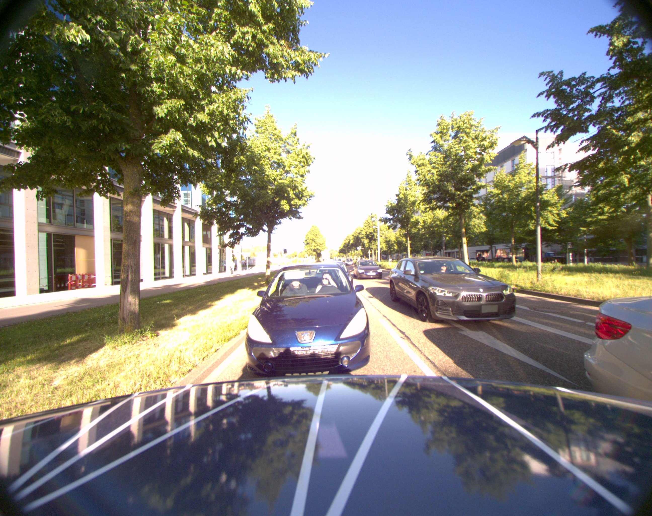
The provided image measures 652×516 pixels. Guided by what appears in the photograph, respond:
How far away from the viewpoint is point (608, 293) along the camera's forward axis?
742cm

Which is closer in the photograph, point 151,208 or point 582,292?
point 582,292

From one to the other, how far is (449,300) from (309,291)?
10.1 feet

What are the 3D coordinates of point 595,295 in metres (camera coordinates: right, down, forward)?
(8.04, 1.06, 6.87)

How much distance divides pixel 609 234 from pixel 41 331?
4340 cm

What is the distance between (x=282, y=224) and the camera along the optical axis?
1539 cm

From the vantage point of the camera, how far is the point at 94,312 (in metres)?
8.21

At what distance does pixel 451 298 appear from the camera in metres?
4.57

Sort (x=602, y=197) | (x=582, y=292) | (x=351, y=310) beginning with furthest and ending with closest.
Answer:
(x=602, y=197)
(x=582, y=292)
(x=351, y=310)

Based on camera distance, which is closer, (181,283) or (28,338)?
(28,338)

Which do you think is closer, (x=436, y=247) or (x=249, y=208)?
(x=249, y=208)

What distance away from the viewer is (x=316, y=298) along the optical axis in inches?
183

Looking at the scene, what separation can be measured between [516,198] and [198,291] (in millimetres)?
29257

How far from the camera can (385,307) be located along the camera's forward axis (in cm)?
767

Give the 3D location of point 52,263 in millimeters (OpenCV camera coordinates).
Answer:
(-17922, 216, 14939)

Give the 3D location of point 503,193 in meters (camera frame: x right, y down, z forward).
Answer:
(18.83, -7.18, 24.43)

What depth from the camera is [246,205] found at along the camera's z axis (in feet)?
40.9

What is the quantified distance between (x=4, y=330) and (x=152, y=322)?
368 centimetres

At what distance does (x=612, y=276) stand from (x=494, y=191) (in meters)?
13.3

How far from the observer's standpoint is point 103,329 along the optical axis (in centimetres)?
582

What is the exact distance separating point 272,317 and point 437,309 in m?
3.23

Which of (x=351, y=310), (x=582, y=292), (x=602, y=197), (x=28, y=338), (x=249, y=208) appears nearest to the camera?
(x=351, y=310)

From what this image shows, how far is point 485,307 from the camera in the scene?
445 centimetres
